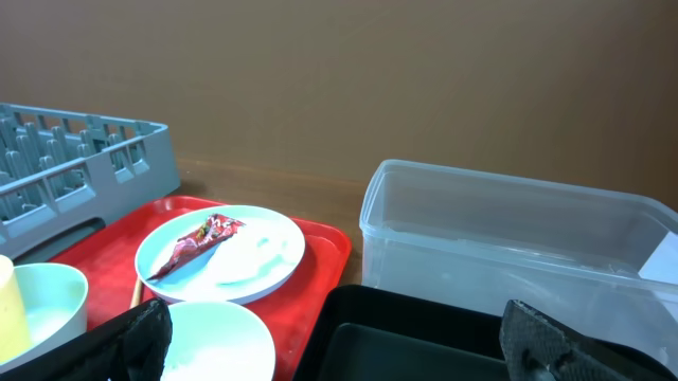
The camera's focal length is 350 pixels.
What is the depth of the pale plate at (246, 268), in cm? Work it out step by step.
True size ≈ 17.9 cm
Edge pixels: (137, 254), (302, 254)
Apparent size = 302 - 137 = 165 px
Depth = focal length * true size / apparent size = 350 * 17.9 / 165 = 38.0 cm
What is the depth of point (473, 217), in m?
0.44
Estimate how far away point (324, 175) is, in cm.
64.7
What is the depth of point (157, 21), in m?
0.59
